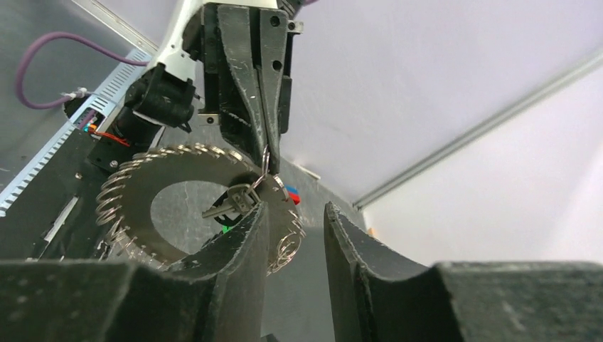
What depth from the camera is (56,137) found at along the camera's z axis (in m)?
0.43

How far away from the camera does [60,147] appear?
428mm

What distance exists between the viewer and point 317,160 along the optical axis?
1.01 meters

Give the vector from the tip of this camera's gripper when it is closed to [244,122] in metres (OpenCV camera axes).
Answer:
(-0.041, -0.054, 0.084)

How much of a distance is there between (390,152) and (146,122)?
738mm

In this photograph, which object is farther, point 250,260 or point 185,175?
point 185,175

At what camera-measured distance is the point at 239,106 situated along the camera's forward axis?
24.2cm

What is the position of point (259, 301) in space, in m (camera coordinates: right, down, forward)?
(-0.015, 0.050, 0.117)

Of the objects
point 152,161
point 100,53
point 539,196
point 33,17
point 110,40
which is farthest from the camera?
point 539,196

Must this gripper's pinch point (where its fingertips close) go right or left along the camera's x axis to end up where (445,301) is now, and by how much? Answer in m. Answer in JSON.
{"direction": "right", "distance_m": 0.018}

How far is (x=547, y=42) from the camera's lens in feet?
2.51

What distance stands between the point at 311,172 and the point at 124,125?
2.089ft

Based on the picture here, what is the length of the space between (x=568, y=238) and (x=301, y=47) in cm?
74.0

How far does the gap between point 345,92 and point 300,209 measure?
0.34 metres

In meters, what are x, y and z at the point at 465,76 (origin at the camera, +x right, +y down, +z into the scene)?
(0.444, -0.256, 0.820)

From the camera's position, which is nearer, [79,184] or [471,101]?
[79,184]

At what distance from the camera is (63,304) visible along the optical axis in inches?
1.23

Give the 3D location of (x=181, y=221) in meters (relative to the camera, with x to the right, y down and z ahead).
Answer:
(-0.198, 0.082, 0.514)

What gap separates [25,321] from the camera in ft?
0.10

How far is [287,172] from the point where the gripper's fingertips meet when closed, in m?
0.71

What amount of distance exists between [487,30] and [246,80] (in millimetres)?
772

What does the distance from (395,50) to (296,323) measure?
26.08 inches

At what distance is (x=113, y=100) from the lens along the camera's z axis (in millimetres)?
548

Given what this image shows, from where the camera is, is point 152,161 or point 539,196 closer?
point 152,161

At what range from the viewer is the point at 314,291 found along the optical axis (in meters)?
0.50

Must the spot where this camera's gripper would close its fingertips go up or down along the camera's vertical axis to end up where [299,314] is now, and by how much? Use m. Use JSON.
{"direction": "down", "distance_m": 0.193}

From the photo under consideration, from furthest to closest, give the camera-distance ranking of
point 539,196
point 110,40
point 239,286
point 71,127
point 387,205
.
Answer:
point 387,205 → point 539,196 → point 110,40 → point 71,127 → point 239,286
